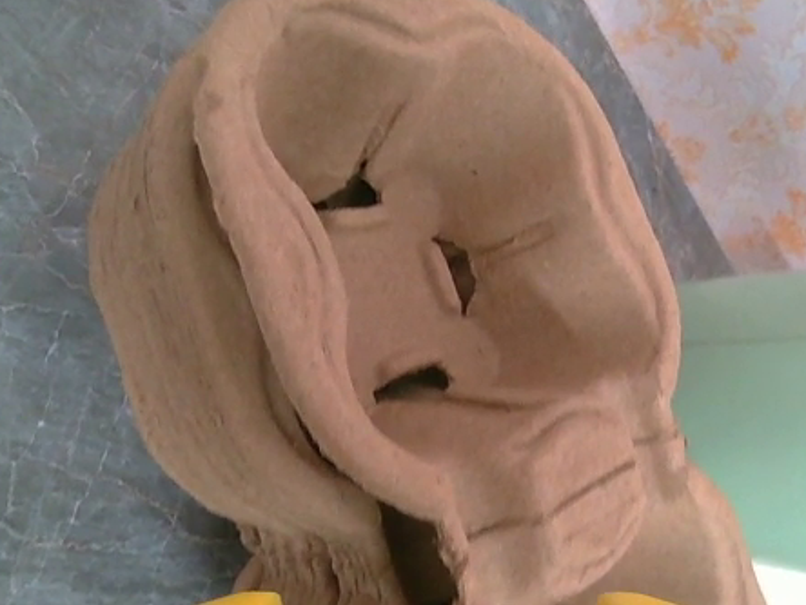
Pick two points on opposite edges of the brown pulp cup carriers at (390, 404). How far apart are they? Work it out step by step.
True size ≈ 12.1 cm
Edge pixels: (173, 478), (678, 307)
Apparent size = √((678 - 173)² + (478 - 307)²) = 533 px
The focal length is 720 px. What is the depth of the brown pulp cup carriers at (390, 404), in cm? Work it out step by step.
Distance = focal length × true size / apparent size = 720 × 12.1 / 533 = 16.3 cm
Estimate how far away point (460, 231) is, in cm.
18.4
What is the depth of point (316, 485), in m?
0.126
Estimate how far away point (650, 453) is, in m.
0.151
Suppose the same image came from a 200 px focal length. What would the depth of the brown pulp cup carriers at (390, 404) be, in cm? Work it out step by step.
Distance = focal length × true size / apparent size = 200 × 12.1 / 533 = 4.5 cm
